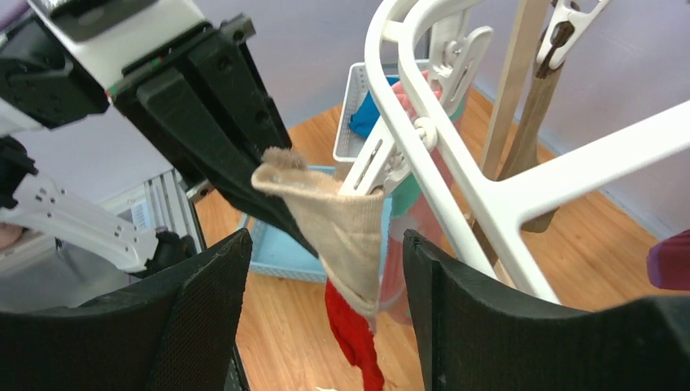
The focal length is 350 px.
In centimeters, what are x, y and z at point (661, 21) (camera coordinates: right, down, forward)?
(41.6, -22.4, 45.4)

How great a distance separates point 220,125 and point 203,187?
0.199ft

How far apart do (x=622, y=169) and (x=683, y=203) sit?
58.3cm

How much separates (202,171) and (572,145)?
700 mm

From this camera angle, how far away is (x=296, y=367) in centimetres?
56.3

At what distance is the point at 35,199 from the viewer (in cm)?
41.8

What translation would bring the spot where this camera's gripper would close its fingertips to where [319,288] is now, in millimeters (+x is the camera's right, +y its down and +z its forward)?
(-35, 152, 479)

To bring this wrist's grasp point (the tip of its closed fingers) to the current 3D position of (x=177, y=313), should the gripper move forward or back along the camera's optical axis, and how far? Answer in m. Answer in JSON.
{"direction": "back", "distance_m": 0.068}

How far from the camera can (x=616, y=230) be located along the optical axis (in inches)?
23.47

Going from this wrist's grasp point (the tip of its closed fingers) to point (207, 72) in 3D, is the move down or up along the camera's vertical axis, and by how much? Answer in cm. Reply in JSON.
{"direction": "up", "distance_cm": 7.6}

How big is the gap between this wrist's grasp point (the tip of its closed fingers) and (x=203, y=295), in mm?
63

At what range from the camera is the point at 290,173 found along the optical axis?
0.567ft

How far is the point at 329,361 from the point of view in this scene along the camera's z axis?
0.559m

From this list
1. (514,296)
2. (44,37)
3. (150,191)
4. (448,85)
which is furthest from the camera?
(150,191)

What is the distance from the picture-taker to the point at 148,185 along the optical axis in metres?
0.836

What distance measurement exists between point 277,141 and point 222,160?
3.1cm

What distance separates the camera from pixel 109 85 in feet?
0.530

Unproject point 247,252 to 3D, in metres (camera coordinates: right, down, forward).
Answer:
(-0.038, 0.024, 0.141)

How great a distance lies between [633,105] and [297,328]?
25.21 inches

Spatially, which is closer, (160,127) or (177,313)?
(177,313)

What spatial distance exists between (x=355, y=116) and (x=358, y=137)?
0.045m

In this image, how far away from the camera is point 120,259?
51.6 centimetres

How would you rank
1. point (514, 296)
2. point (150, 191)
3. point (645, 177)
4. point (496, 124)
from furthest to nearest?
point (150, 191)
point (645, 177)
point (496, 124)
point (514, 296)

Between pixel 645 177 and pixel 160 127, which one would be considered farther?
pixel 645 177

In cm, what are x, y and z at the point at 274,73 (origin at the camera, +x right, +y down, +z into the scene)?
(-15.2, -27.0, 78.8)

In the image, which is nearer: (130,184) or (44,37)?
(44,37)

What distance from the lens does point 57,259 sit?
2.507 ft
